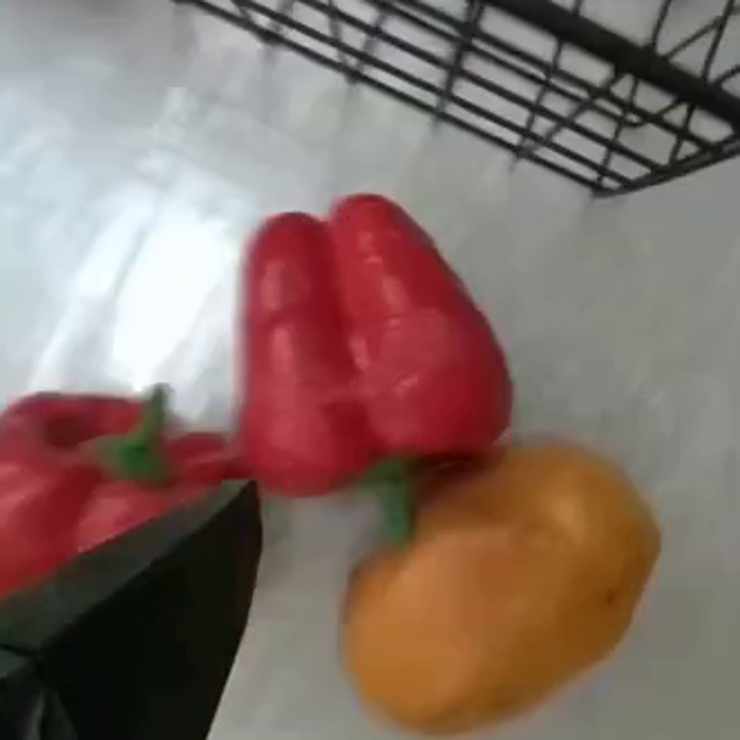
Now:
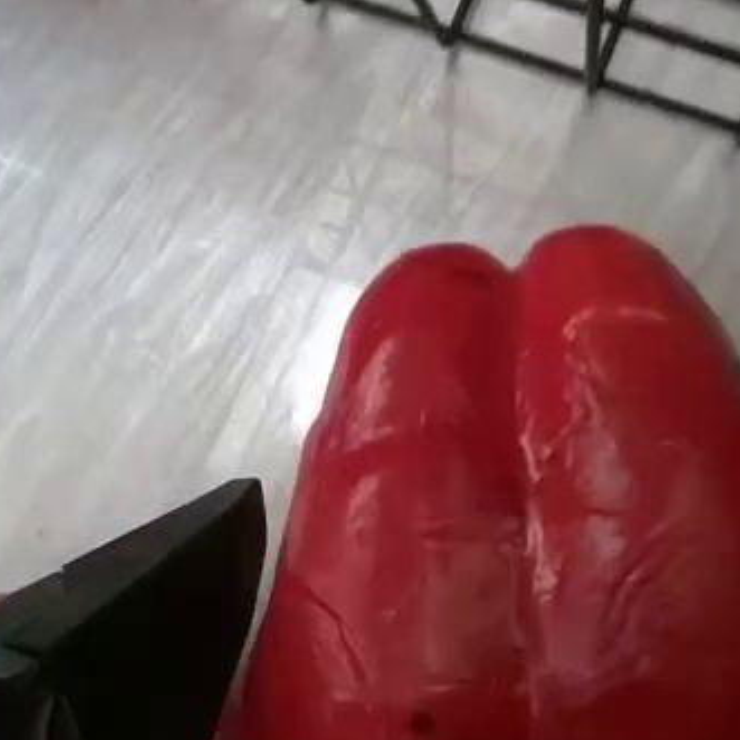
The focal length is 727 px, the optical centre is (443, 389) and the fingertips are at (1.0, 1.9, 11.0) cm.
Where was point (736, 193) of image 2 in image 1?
[514, 187]
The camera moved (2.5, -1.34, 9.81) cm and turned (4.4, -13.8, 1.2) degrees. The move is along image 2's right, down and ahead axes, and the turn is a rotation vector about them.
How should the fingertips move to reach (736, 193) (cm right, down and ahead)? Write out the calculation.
Same point in image 1: (514, 187)
Lens distortion: small
Corrected for the turn = (514, 187) rotated by (-4.4, 13.8, -1.2) degrees = (692, 234)
Shift in x = 692 - 736 = -44 px
Pixels from centre = 692 - 443 = 249 px
Depth = (focal length * move right - pixels from centre * move ahead) / shift = (727 * 2.5 - 249 * 9.81) / (-44) = (1817.5 - 2442.69) / (-44) = -625.19 / (-44) = 14.2 cm
Right of the camera = (x - centre x) * depth / focal length = (736 - 443) * 14.2 / 727 = 5.7 cm
Down from the camera = (y - centre y) * depth / focal length = (193 - 389) * 14.2 / 727 = -3.8 cm
Offset = (right, down, depth) - fingertips = (5.7, -3.8, 14.2) - (1.0, 1.9, 11.0) = (4.7, -5.7, 3.2) cm
Between the fingers? no
